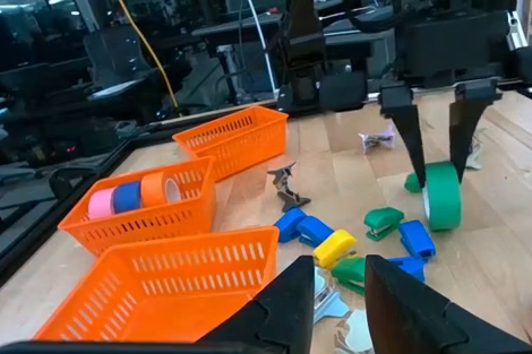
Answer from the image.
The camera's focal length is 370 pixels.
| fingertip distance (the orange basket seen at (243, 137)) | 18 inches. |
